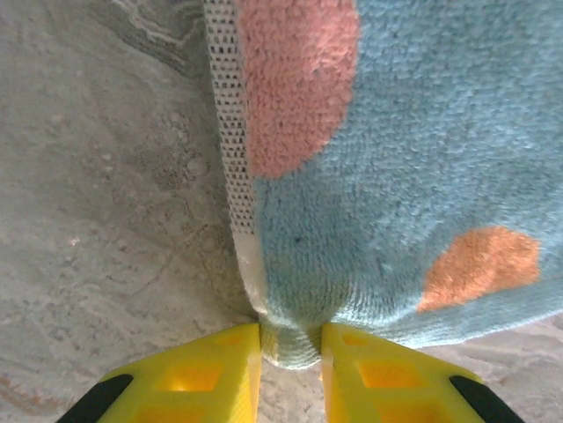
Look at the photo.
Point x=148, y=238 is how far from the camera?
I'd estimate 7.7 cm.

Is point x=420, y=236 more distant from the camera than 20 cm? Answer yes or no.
no

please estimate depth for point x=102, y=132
Around 6.7 cm.

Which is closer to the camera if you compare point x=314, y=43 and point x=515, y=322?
Closer: point x=314, y=43

